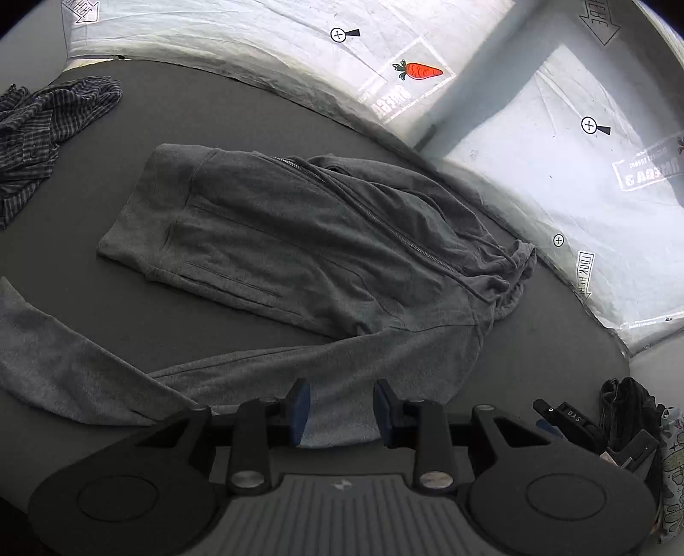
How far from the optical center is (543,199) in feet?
1.631

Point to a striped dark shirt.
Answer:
(47, 128)

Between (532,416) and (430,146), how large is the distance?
1.635ft

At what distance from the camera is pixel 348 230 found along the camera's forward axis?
36.2 cm

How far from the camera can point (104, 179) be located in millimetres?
309

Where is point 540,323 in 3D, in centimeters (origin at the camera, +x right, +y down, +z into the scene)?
(38.1, 2.3, 52.7)

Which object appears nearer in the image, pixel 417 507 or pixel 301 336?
pixel 417 507

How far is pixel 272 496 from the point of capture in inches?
2.16

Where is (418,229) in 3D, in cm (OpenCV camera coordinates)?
(10.2, -11.0, 40.9)

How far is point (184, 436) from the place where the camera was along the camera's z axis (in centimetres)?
7.5

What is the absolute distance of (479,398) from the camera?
1.352ft

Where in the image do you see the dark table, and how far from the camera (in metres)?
(171, 111), 0.380 metres

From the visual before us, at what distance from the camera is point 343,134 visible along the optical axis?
491mm

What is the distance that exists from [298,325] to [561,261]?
2.029 ft

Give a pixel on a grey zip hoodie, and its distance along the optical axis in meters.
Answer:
(299,240), 0.352 meters

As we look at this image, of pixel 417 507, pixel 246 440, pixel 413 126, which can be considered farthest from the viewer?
pixel 413 126

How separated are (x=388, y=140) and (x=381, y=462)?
50.9 cm

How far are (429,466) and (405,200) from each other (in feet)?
1.245

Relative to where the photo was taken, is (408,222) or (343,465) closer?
(343,465)

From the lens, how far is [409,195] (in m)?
0.409
